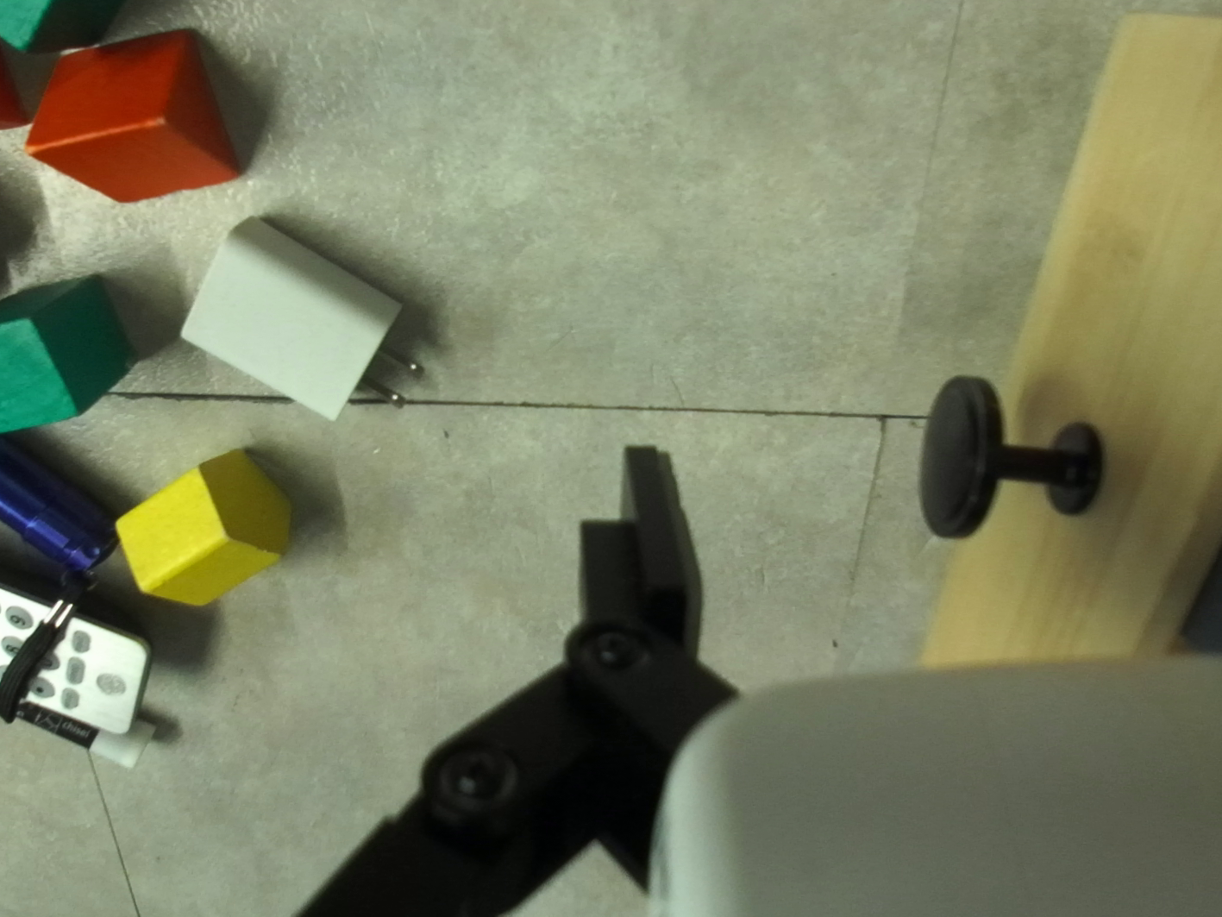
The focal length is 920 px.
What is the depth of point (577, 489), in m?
0.32
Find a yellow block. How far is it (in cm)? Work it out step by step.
Position in the image: (203, 526)
Edges: (133, 577), (278, 488)
Size in the image = √((278 - 133)² + (577 - 488)²) = 170 px
Real size ≈ 5.4 cm
Distance from the camera = focal length · real size / size in the image = 920 · 5.4 / 170 = 29.2 cm
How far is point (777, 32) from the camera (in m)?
0.25
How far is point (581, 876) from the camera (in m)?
0.41
